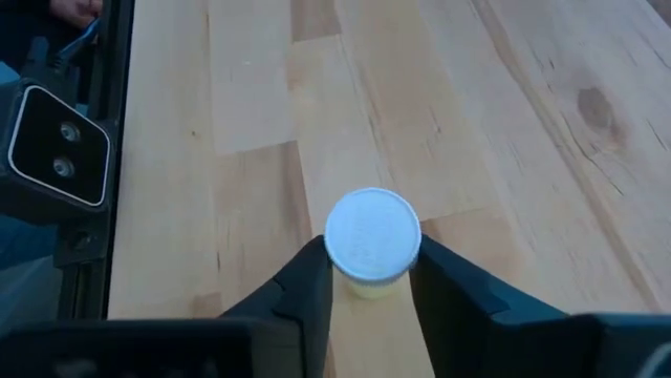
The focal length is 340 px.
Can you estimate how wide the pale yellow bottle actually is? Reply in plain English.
Something like 2.6 cm.

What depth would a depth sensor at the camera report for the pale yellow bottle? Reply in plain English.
It's 8.9 cm away.

